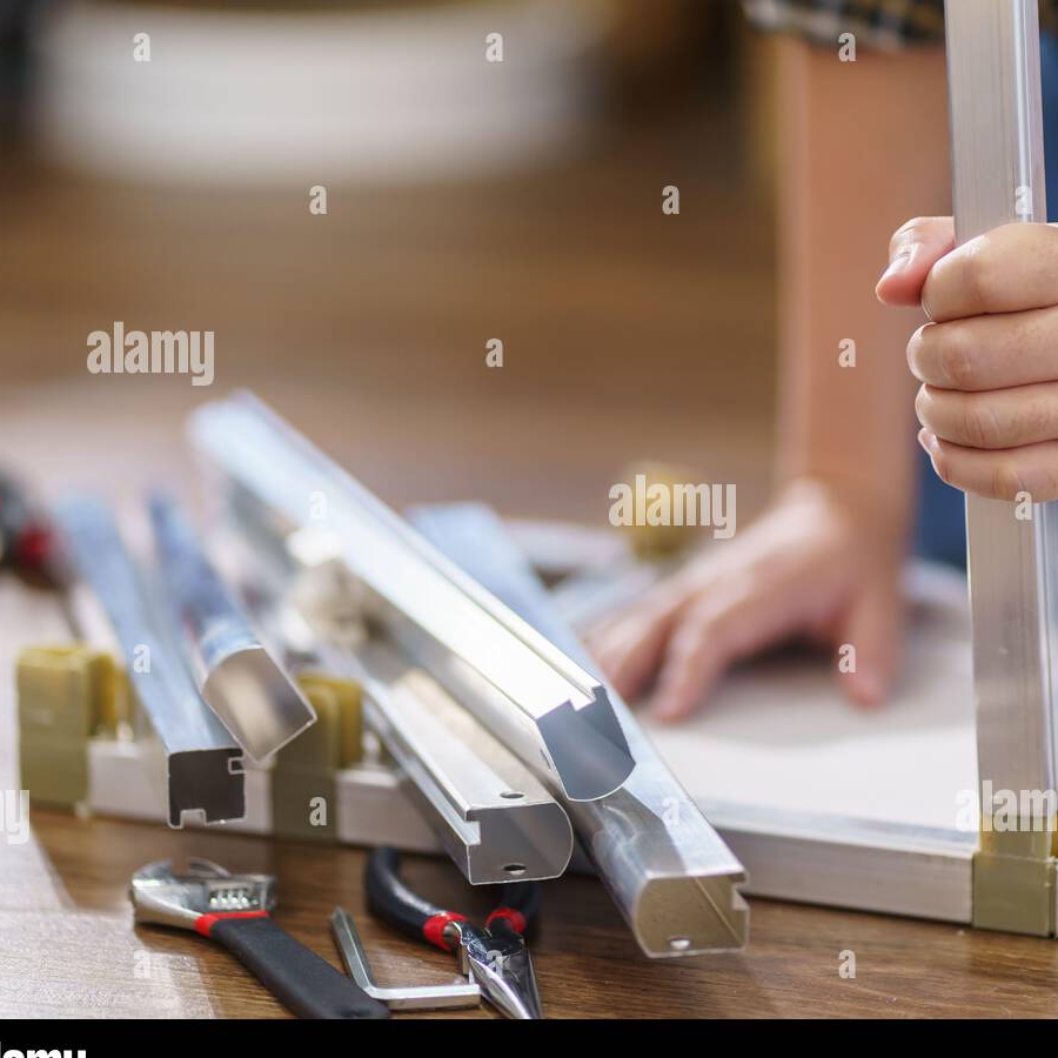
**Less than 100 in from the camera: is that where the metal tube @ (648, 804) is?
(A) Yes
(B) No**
A

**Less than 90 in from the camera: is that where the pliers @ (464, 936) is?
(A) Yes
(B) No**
A

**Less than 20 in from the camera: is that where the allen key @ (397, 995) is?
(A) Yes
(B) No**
B

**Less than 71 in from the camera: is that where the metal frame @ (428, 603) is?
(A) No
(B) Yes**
B

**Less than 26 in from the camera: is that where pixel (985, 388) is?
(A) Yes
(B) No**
B

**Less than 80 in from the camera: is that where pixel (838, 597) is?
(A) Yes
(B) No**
A

